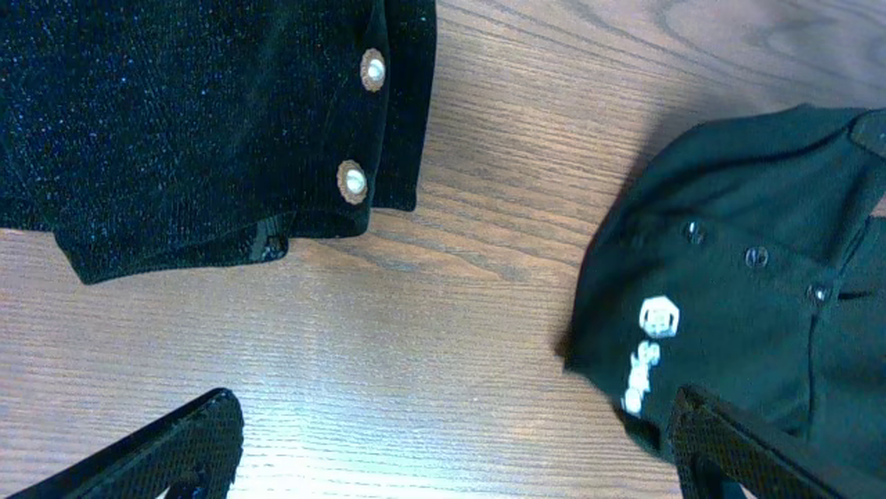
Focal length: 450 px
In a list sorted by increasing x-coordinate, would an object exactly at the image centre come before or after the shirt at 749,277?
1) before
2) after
1
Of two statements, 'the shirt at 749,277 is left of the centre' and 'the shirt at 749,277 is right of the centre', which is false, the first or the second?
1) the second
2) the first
2
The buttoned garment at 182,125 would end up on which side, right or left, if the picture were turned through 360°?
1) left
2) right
1
